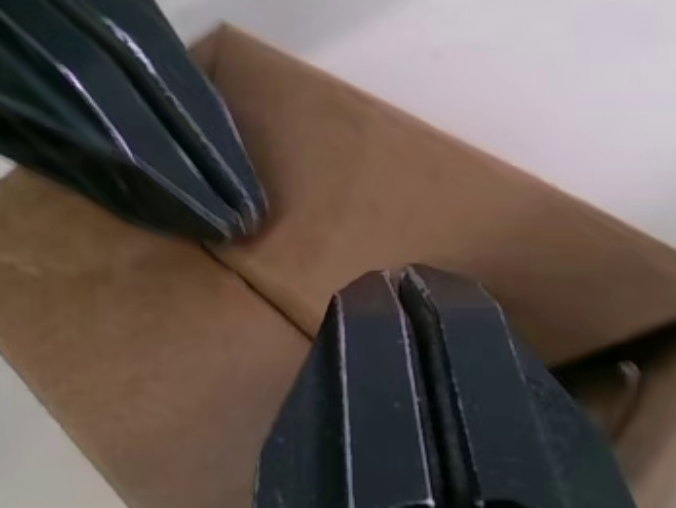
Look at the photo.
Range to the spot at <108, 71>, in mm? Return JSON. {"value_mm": 105}
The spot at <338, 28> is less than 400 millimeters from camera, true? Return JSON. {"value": true}
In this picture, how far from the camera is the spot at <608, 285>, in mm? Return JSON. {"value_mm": 97}
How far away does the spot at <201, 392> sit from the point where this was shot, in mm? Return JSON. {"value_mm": 103}
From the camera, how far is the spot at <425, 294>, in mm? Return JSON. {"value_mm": 87}
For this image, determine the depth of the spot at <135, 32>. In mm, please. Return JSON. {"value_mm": 110}
